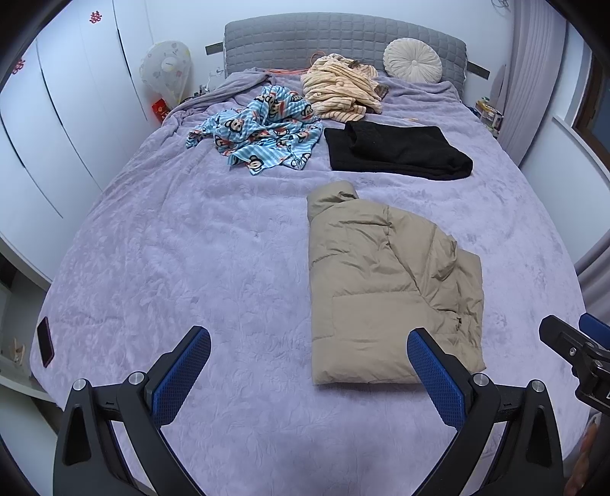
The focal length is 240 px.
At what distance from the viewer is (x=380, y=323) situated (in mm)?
303

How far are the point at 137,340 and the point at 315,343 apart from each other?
1.223ft

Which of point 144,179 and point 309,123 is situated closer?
point 144,179

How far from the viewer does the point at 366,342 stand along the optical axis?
292mm

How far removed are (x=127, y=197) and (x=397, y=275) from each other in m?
0.829

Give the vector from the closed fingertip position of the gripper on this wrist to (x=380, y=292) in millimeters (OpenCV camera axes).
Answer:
(106, 11, 197)

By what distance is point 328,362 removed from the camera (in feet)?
0.987

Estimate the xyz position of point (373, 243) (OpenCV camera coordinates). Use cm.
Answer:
(10.5, -2.9, 36.6)

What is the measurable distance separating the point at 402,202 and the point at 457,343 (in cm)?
38.3

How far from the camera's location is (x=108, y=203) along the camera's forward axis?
23.32 inches

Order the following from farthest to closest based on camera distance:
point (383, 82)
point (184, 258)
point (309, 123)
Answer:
point (383, 82), point (309, 123), point (184, 258)

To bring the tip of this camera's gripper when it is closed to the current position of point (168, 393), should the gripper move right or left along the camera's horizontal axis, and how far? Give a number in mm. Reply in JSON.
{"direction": "left", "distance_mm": 52}

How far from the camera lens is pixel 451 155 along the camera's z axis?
0.601 metres

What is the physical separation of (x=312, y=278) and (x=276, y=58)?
1505 millimetres

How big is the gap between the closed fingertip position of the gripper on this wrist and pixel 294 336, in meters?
0.287

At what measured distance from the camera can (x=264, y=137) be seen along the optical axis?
69.1 centimetres

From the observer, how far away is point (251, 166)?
63.2cm

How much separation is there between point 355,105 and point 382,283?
803mm

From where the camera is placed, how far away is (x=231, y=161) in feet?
2.033

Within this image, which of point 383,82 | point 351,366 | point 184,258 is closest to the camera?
point 351,366

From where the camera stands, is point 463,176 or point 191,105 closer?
point 463,176

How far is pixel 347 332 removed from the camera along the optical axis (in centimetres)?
30.7

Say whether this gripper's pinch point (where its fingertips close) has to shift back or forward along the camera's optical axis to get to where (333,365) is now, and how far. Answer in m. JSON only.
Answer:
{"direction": "forward", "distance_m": 0.165}

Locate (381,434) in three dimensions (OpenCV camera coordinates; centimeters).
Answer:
(12.0, 27.8, 29.1)

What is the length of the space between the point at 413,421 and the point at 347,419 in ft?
0.375

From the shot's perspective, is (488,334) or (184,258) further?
(184,258)

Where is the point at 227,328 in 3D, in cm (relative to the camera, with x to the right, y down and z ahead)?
(-14.8, 12.4, 40.7)
